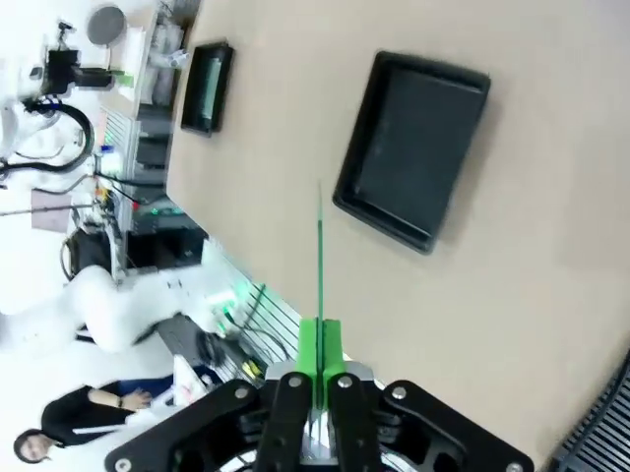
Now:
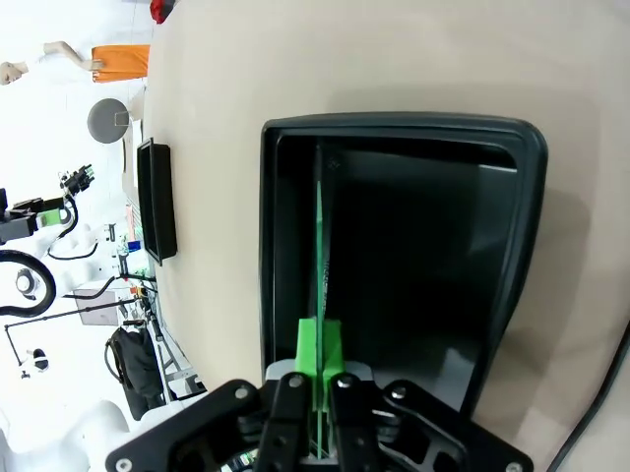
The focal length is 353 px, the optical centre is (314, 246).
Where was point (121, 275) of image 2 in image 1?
[93, 174]
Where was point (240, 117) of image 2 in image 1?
[332, 43]
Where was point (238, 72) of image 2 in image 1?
[336, 17]
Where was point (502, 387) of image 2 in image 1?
[467, 171]
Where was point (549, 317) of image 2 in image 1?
[486, 141]
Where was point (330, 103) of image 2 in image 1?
[403, 51]
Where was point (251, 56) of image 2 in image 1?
[350, 12]
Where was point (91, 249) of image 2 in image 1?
[56, 151]
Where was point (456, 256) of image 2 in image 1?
[452, 118]
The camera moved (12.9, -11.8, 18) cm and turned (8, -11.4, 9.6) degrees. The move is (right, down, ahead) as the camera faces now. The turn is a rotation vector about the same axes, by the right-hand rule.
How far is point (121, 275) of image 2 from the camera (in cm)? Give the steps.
Same point in image 1: (93, 174)
Lens distortion: too large to triangulate
Estimated depth: about 154.5 cm
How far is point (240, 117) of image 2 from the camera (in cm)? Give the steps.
Same point in image 1: (332, 43)
Lens distortion: too large to triangulate
Estimated depth: about 26.8 cm
